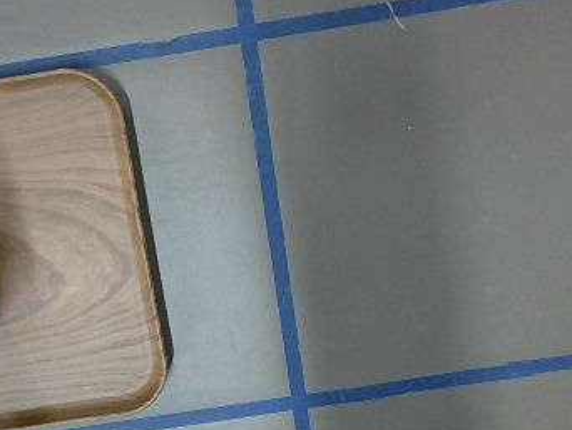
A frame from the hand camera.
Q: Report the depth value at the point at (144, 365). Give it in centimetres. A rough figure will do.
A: Roughly 50 cm.
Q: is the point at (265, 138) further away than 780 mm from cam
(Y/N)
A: N.
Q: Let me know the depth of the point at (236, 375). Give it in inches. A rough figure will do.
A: Roughly 20 in.
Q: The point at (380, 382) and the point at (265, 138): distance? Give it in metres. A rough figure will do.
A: Roughly 0.18 m.
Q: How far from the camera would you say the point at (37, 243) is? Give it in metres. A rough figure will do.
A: Roughly 0.48 m.
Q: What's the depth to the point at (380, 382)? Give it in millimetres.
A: Roughly 512 mm.
